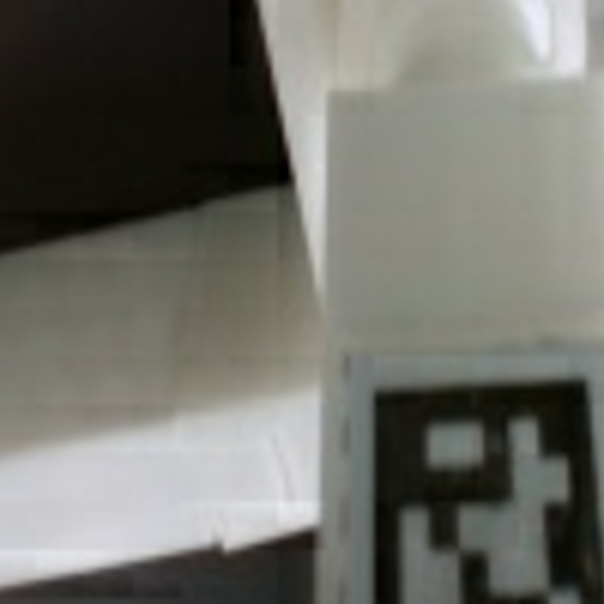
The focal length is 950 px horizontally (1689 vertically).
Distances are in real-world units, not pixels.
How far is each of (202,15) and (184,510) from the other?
0.167ft

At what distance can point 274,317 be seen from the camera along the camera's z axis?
17.2 centimetres

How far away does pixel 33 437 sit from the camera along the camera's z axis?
0.178 meters

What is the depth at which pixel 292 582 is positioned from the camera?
0.776ft

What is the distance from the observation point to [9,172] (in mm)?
189

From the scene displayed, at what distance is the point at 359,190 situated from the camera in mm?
90

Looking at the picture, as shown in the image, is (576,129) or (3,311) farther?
(3,311)

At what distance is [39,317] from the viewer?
18.9 centimetres

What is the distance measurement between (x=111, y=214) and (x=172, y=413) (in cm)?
3.1

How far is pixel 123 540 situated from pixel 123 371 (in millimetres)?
19

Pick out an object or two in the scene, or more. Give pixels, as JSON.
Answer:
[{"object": "leg", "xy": [492, 407]}]

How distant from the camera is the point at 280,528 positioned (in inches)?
7.05

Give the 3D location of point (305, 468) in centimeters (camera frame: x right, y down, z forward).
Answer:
(0.1, 1.7, 17.2)

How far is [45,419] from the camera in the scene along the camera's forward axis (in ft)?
0.586

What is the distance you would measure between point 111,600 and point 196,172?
0.089 m

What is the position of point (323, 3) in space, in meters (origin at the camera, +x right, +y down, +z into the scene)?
(0.003, -0.021, 0.118)
